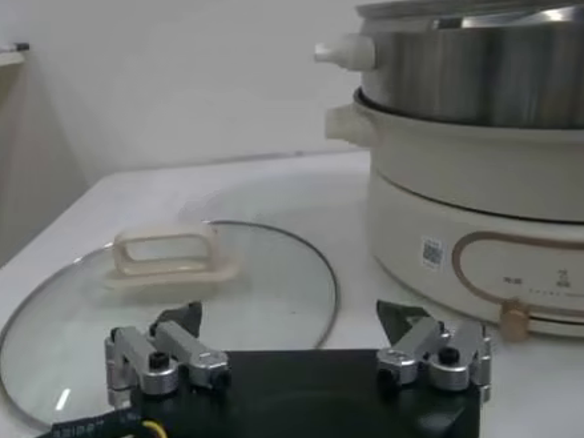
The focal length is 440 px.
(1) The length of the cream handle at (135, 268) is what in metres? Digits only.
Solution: 0.087
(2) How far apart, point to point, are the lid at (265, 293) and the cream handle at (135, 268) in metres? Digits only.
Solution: 0.114
